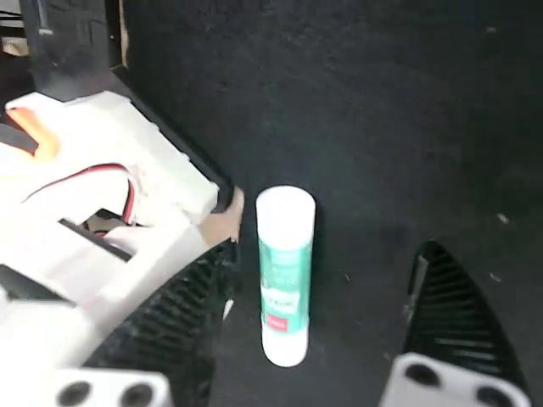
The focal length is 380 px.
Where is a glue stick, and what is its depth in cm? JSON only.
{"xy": [285, 272], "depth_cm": 14.2}
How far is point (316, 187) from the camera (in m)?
0.137
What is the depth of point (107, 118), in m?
0.133
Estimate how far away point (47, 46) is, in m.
0.134
